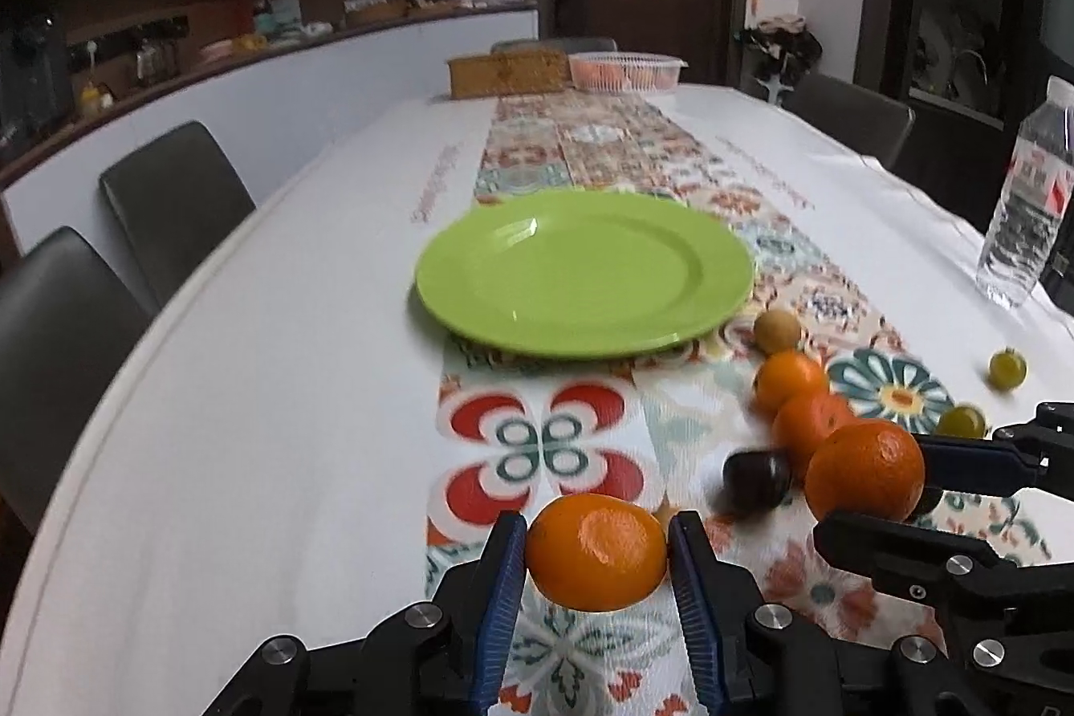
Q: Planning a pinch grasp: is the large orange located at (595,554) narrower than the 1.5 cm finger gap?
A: no
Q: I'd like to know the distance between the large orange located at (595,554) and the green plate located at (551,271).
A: 24.4 cm
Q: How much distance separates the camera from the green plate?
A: 31.9 cm
